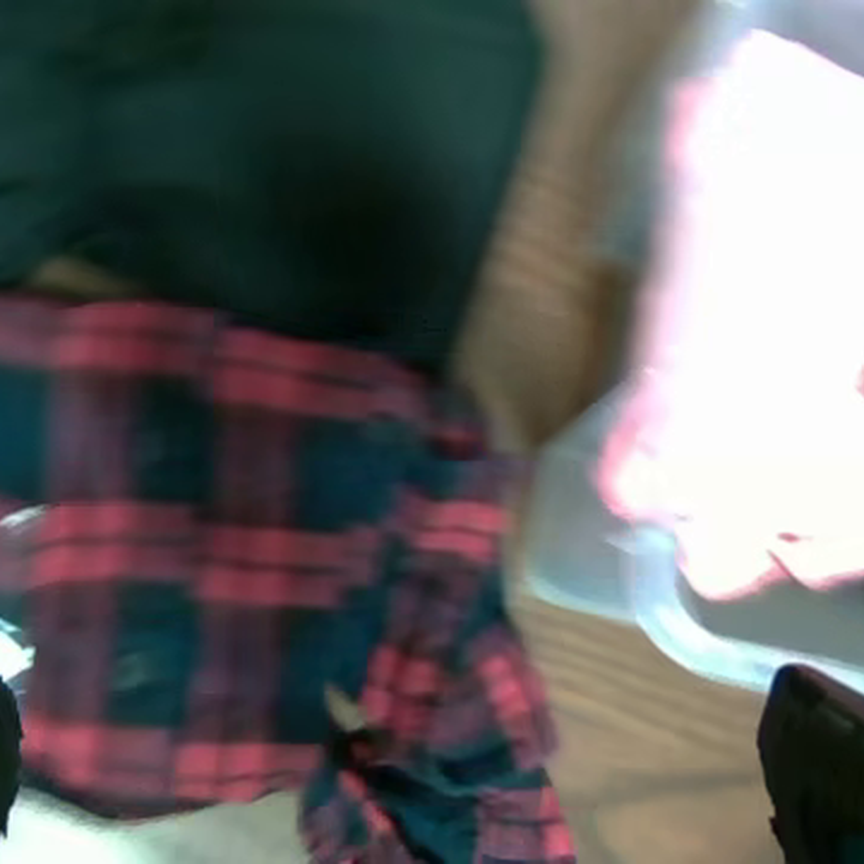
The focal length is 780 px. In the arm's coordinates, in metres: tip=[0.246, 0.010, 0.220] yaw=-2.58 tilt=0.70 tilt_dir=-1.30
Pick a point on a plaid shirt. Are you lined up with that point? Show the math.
Plaid shirt: at (262, 567)
Spot straight below the gripper: (239, 636)
Offset right in the picture ≈ 0.007 m
Offset up in the picture ≈ 0.024 m
Picture right, in the arm's axes = (cos(yaw), sin(yaw)) = (cos(-2.58), sin(-2.58)) = (-0.846, -0.533)
Picture up, in the arm's axes = (-sin(yaw), cos(yaw)) = (0.533, -0.846)
Move = offset right × picture right + offset up × picture up = 0.007 × (-0.846, -0.533) + 0.024 × (0.533, -0.846) = (0.007, -0.024) m
New position = tip + move = (0.246, 0.010) + (0.007, -0.024) = (0.253, -0.014) m
Length of the move = √(0.007² + (-0.024)²) = 0.025 m
Lined up (within 0.02 m)? 0.025 ≥ 0.02, so no
